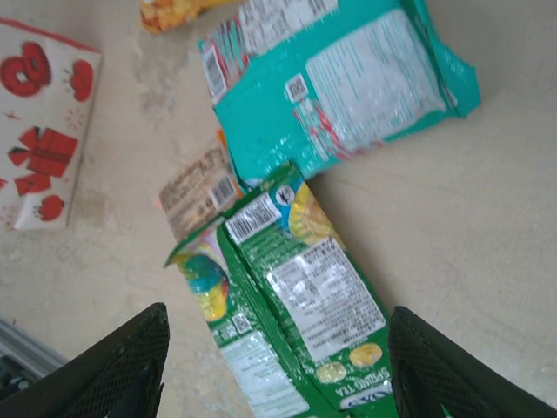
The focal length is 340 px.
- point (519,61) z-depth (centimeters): 16.5
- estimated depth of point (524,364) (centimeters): 16.8
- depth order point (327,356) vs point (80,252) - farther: point (80,252)
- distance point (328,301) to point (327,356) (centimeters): 3.1
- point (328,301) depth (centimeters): 20.3
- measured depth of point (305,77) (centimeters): 19.1
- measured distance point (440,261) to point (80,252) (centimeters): 38.8
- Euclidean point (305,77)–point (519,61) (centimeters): 10.5
